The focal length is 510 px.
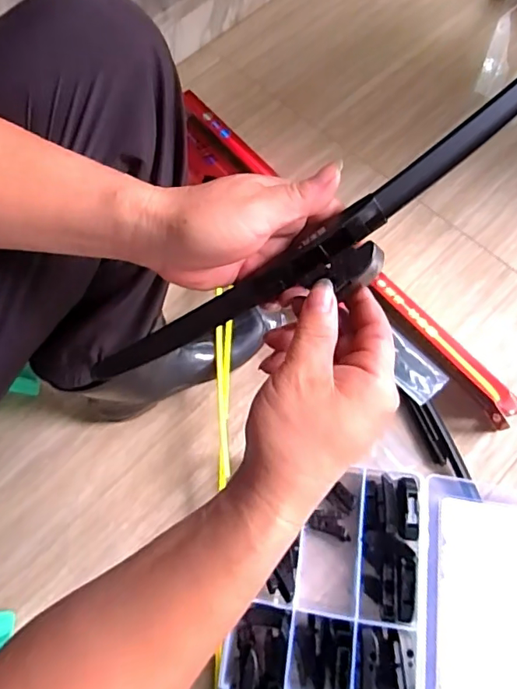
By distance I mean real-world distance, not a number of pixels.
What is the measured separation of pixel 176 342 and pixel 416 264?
0.497 meters

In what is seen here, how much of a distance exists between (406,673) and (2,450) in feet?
1.810

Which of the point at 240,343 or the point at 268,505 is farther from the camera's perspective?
the point at 240,343

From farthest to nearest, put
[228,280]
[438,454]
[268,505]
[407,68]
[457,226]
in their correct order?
[407,68] > [457,226] > [438,454] > [228,280] > [268,505]

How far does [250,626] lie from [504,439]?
14.60 inches

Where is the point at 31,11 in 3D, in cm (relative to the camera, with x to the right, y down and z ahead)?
(-15.8, -23.2, 32.8)

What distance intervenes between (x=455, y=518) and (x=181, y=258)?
486 millimetres

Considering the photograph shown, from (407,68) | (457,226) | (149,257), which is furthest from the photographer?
(407,68)

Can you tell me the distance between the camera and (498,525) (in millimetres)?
614

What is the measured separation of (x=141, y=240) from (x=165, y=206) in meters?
0.026

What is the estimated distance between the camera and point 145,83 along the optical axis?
1.127 ft

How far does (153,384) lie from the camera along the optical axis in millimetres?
617

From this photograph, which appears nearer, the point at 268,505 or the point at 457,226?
the point at 268,505

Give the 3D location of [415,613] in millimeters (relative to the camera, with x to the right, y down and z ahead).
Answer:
(167, 276, 585)

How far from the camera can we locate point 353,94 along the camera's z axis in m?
0.860

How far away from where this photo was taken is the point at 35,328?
1.358 feet

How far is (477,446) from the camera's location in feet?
2.150

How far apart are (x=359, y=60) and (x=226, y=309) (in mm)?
795

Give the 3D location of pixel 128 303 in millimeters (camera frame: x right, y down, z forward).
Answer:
(-123, -43, 490)

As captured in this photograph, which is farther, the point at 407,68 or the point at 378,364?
the point at 407,68

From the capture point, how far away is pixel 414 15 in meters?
0.930

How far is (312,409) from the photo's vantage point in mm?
273

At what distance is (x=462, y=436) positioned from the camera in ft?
2.186
